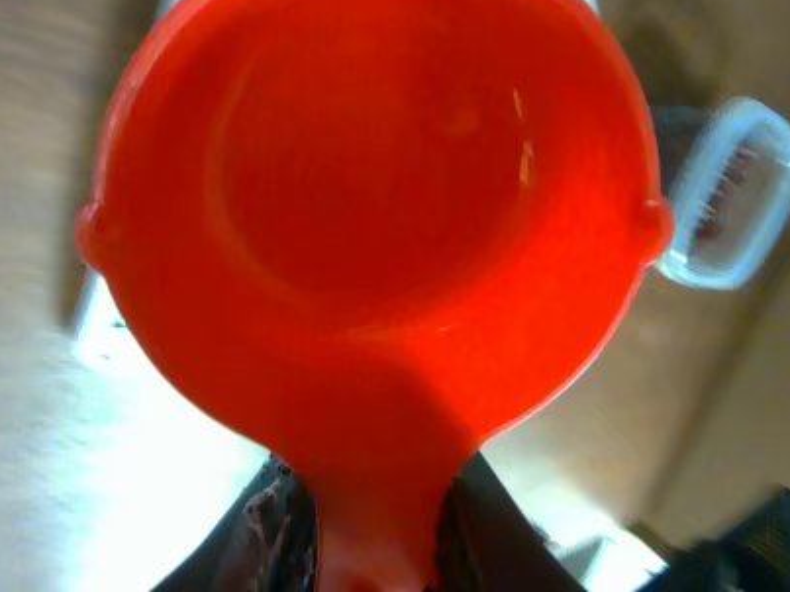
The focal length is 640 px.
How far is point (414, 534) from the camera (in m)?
0.07
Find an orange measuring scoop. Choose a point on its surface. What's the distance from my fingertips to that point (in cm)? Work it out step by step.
Where the fingertips would meet: at (381, 465), depth ≈ 9.5 cm
Orange measuring scoop: at (377, 220), depth ≈ 8.6 cm
Forward = object depth − fingertip depth = 8.6 − 9.5 = -0.9 cm
Right of the fingertips ≈ -0.1 cm
Down from the fingertips ≈ -3.6 cm
Distance = √(forward² + right² + down²) = √((-0.9)² + (-0.1)² + (-3.6)²) = 3.7 cm
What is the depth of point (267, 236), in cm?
8.3
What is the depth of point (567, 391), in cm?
54.2
